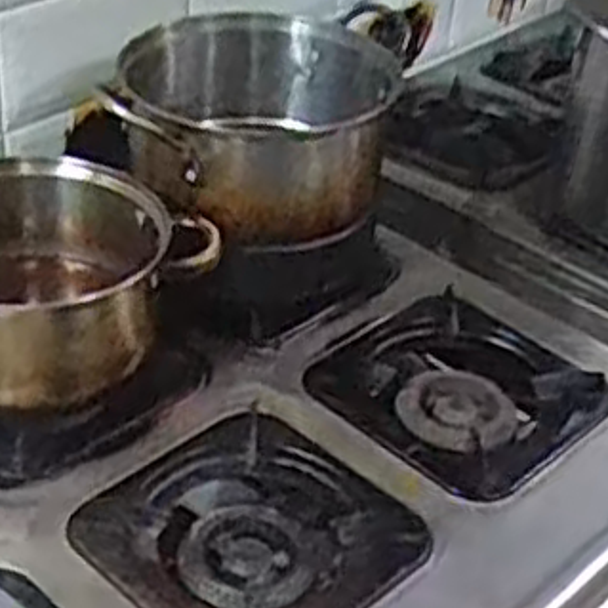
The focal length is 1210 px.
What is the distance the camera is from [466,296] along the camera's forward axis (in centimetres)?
99.2

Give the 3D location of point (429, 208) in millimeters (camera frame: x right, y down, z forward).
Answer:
(114, -87, 1110)

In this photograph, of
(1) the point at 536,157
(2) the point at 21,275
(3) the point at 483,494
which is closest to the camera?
(3) the point at 483,494

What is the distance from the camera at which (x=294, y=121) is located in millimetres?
1049

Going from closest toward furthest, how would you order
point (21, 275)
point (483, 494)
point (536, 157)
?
1. point (483, 494)
2. point (21, 275)
3. point (536, 157)

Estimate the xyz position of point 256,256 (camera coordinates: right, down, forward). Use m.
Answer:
(-0.037, -0.037, 0.927)

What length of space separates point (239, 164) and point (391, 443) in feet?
0.739

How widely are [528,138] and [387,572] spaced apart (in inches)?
23.48

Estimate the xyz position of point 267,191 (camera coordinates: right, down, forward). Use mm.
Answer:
(-27, -83, 890)

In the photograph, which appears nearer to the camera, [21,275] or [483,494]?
[483,494]

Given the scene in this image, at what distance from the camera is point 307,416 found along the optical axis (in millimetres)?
854

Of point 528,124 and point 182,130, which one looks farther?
point 528,124

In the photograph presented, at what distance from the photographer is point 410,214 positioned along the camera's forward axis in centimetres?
111.4

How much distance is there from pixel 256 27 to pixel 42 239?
26.4 cm

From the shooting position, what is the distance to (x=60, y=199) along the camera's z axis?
877mm

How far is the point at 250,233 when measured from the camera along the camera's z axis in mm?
914

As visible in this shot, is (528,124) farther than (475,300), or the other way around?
(528,124)

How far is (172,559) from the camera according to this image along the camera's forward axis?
0.759 m

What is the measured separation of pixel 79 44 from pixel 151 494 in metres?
0.515

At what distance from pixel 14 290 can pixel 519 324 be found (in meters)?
0.395

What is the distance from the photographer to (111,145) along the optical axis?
39.35 inches

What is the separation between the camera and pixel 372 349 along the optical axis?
0.924m

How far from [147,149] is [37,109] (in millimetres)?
156
